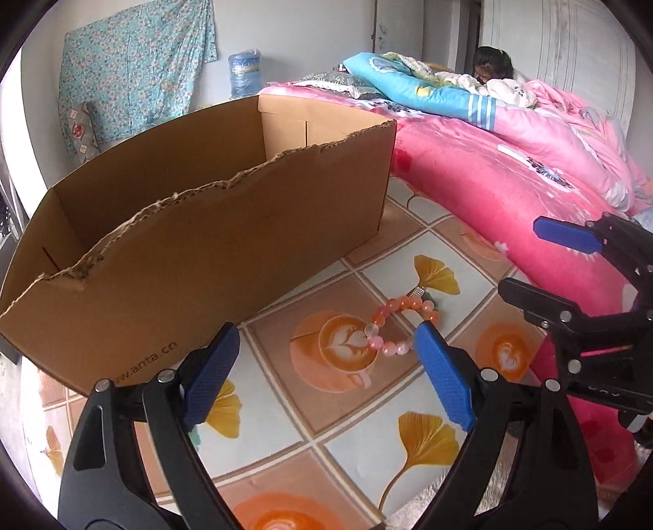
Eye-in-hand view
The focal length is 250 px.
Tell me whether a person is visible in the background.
Yes, one is.
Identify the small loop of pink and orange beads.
It is a beaded bracelet.
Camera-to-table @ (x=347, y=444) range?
11.7 cm
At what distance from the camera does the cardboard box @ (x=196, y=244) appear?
11.0 cm
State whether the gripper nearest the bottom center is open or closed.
Open.
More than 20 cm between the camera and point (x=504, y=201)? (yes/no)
Yes
